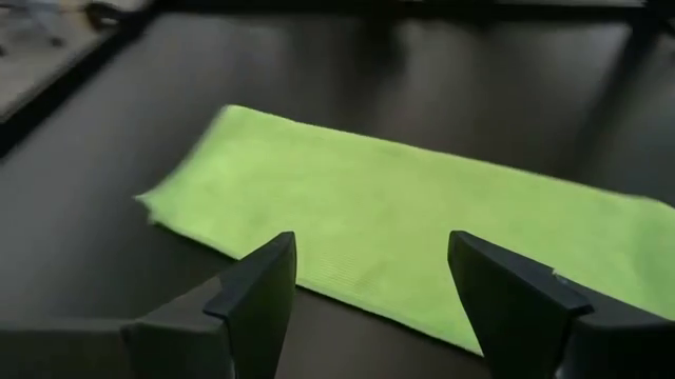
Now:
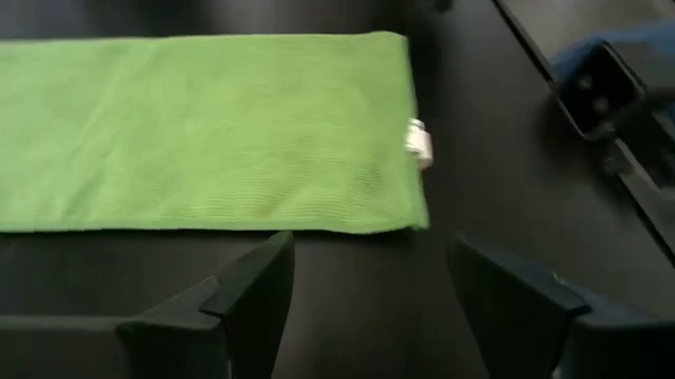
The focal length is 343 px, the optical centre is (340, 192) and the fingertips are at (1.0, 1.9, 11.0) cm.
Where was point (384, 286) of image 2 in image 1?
out of view
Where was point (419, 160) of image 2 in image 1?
out of view
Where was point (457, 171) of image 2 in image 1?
out of view
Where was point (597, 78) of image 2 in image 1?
out of view
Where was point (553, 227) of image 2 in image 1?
out of view
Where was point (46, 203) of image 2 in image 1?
[339, 275]
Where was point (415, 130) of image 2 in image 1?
out of view
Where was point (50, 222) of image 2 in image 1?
[340, 292]
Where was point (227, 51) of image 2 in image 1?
[490, 178]
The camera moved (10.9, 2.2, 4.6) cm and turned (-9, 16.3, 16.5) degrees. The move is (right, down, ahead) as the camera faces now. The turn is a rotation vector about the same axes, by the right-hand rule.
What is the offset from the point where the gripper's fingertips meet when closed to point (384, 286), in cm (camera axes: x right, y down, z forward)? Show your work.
Match in image 1: out of view, so can't triangulate
Depth ≈ 16.9 cm
Right of the camera = (x − centre x) × depth / focal length = (384 − 340) × 16.9 / 343 = 2.2 cm
Down from the camera = (y − centre y) × depth / focal length = (286 − 192) × 16.9 / 343 = 4.6 cm
Offset = (right, down, depth) − fingertips = (2.2, 4.6, 16.9) − (1.0, 1.9, 11.0) = (1.2, 2.7, 5.9) cm
Is that point where the fingertips would close? no
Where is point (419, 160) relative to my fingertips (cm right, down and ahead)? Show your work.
Match in image 1: out of view, so can't triangulate
Depth ≈ 19.2 cm
Right of the camera = (x − centre x) × depth / focal length = (419 − 340) × 19.2 / 343 = 4.4 cm
Down from the camera = (y − centre y) × depth / focal length = (160 − 192) × 19.2 / 343 = -1.8 cm
Offset = (right, down, depth) − fingertips = (4.4, -1.8, 19.2) − (1.0, 1.9, 11.0) = (3.4, -3.7, 8.2) cm
Is that point where the fingertips would close? no
